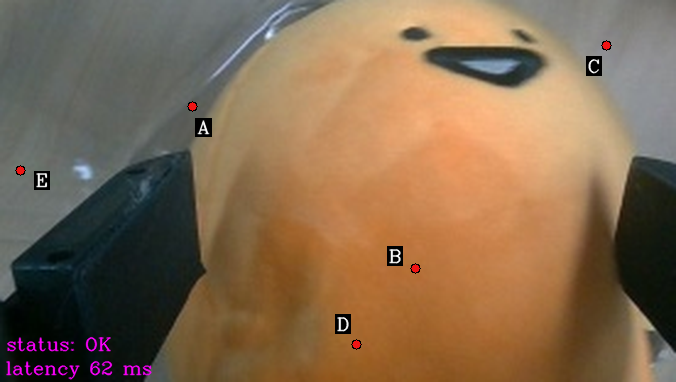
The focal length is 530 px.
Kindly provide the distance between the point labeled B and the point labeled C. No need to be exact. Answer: 0.17 m
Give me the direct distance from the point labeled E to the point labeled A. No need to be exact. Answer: 0.07 m
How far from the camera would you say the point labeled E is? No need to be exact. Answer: 0.21 m
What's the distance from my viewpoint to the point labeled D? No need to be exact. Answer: 0.09 m
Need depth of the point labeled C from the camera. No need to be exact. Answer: 0.21 m
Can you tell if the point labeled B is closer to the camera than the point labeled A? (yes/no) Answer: yes
